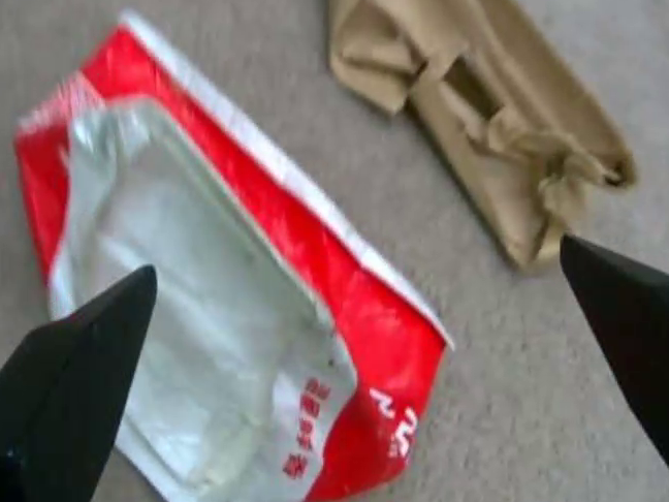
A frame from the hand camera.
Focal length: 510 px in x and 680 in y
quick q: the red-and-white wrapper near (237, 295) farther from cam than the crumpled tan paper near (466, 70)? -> No
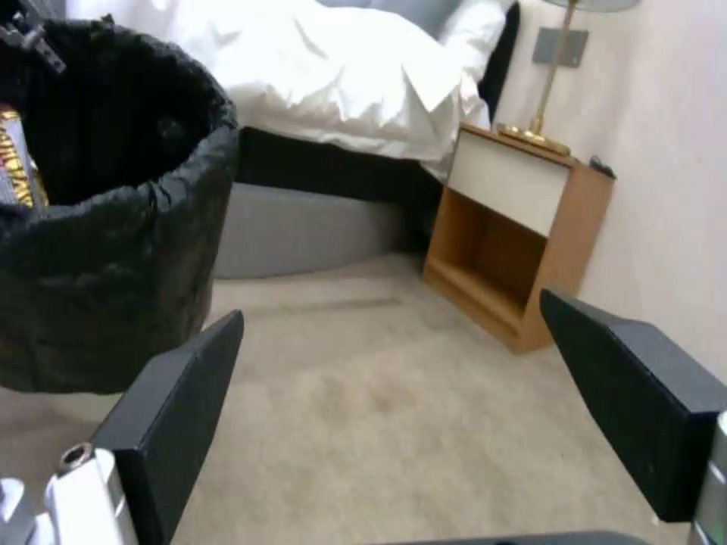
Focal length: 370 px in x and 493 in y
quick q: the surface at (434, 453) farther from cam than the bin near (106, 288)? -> Yes
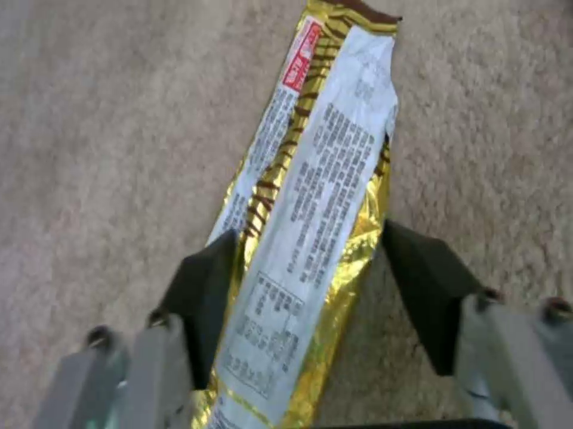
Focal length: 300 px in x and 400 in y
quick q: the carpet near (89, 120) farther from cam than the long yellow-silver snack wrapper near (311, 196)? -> Yes
